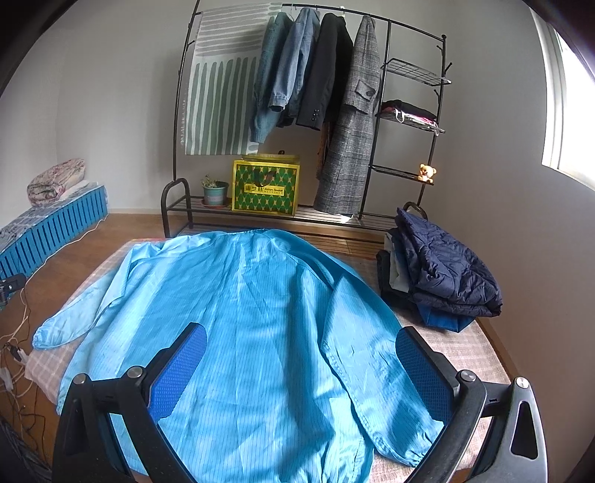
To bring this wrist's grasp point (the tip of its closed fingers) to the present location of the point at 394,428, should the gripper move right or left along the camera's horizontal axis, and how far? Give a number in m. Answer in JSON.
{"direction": "right", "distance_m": 0.152}

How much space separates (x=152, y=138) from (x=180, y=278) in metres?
1.608

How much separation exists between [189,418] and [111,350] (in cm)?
21.7

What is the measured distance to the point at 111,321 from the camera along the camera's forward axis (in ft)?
1.278

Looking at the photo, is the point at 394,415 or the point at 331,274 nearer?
the point at 394,415

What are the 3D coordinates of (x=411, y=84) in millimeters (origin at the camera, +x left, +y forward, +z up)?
(-803, 1145, 1259)

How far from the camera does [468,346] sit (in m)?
0.436

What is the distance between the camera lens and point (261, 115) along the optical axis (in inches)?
32.33

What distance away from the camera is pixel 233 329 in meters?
0.438

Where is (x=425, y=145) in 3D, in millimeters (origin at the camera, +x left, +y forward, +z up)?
(-903, 1328, 817)

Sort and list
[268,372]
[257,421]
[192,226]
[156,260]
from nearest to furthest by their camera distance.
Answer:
[257,421] < [268,372] < [156,260] < [192,226]

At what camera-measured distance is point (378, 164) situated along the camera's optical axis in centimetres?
144.6

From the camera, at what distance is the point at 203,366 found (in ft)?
1.157

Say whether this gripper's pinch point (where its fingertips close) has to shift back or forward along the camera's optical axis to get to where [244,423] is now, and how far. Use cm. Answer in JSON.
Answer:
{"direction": "forward", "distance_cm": 14.5}

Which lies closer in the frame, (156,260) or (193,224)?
(156,260)

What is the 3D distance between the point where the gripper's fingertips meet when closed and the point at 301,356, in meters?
0.292

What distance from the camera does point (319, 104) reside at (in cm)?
80.0

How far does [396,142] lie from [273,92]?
1.011 metres

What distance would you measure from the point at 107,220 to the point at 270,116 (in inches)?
72.98

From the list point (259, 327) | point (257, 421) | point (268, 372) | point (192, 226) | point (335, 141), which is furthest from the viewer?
point (192, 226)

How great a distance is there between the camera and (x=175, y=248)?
67.0 centimetres

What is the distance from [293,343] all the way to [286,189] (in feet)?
2.912

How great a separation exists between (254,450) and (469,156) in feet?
5.688

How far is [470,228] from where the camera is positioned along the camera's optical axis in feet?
3.743

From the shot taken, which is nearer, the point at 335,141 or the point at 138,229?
the point at 335,141

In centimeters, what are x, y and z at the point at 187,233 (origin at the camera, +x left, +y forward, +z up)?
(74.7, 140.0, 17.1)

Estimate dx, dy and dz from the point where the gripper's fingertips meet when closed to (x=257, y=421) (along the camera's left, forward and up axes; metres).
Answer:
(0.065, 0.153, -0.209)
